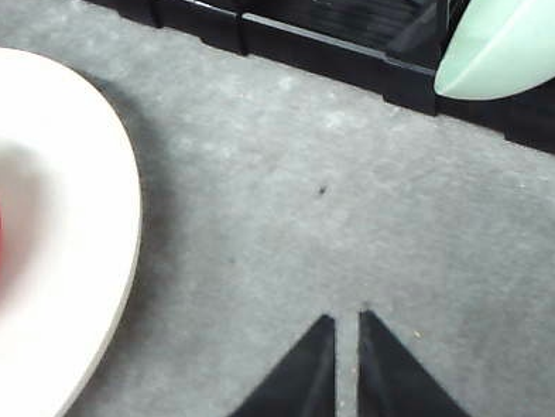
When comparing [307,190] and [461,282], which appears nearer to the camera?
[461,282]

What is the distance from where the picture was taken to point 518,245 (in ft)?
0.711

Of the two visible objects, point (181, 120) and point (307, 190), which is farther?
point (181, 120)

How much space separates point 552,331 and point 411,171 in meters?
0.076

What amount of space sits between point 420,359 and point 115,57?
7.77 inches

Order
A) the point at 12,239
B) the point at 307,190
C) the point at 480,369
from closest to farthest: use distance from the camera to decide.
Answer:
the point at 480,369, the point at 307,190, the point at 12,239

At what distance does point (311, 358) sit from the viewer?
105 millimetres

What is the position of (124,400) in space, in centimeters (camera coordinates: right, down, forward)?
(-5.2, 6.6, 23.1)

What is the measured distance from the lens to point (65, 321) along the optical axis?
240 mm

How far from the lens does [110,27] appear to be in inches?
12.42

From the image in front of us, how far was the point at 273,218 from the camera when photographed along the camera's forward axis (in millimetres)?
247

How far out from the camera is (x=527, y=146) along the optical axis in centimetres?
23.2

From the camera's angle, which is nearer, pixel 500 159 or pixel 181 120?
pixel 500 159

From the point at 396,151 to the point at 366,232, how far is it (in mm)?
36

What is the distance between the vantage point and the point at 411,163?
0.793 ft

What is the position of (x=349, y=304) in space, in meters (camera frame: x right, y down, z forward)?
(0.025, 0.034, 0.224)

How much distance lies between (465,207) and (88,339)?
13.9 centimetres

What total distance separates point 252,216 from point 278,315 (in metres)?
0.042

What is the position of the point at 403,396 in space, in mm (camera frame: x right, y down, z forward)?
(18, 27, 91)

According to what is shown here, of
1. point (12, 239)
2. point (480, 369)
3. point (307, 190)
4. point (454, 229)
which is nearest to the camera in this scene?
point (480, 369)

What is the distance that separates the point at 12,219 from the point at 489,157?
19.5 centimetres

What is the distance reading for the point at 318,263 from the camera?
0.234m

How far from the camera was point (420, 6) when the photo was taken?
10.33 inches
